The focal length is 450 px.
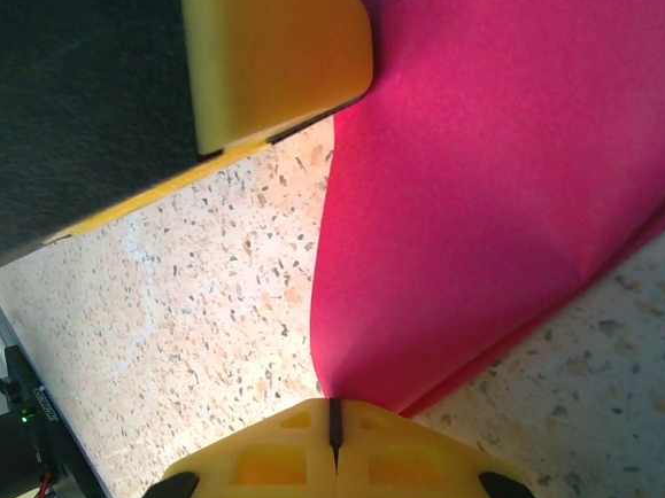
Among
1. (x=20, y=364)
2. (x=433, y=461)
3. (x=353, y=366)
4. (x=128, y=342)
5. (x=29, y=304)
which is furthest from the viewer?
(x=20, y=364)

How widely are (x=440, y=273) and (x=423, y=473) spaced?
0.109 feet

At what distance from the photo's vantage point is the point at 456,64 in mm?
72

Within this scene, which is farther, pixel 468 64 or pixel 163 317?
pixel 163 317

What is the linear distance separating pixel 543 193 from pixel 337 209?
42mm

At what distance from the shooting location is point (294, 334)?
11.7 cm

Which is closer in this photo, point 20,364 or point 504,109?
point 504,109

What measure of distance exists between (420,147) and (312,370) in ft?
0.207

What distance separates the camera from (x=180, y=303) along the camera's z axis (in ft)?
0.522

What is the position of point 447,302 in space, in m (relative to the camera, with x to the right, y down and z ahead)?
(0.021, 0.010, 0.081)

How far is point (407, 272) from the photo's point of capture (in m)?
0.086

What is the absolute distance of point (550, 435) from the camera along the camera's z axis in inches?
2.89

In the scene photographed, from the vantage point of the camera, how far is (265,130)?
0.062 m

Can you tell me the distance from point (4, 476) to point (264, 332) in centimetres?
31.3

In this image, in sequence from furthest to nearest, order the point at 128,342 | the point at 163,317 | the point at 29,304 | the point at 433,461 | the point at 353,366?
the point at 29,304 > the point at 128,342 > the point at 163,317 > the point at 353,366 > the point at 433,461

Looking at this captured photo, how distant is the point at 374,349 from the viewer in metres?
0.094

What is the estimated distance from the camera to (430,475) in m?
0.067

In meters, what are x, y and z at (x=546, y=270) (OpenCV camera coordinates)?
(0.033, 0.003, 0.068)

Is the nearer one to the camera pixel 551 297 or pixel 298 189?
pixel 551 297

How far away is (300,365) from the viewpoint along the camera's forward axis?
0.385 feet

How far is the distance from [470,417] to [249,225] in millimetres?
72

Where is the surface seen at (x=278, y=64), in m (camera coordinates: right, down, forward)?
(-0.007, -0.026, 0.063)

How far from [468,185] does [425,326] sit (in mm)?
28
